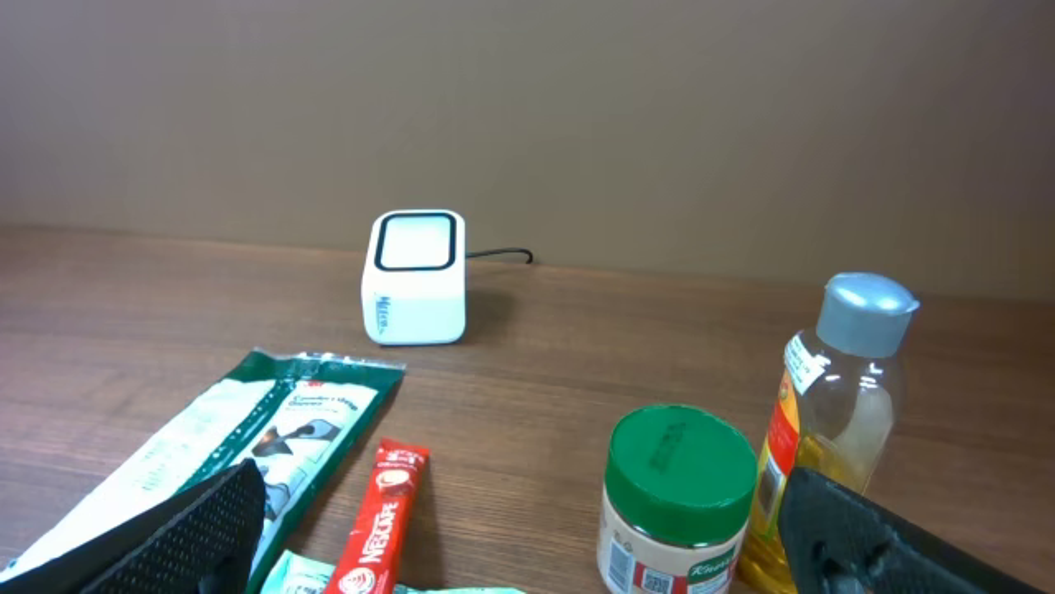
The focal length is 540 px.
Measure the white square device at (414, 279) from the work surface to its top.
About 8.2 cm.
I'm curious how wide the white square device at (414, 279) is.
About 8.8 cm.
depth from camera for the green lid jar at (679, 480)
About 20.9 cm.
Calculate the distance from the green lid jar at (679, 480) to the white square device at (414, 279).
About 30.4 cm.
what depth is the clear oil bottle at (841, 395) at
About 22.3 cm.
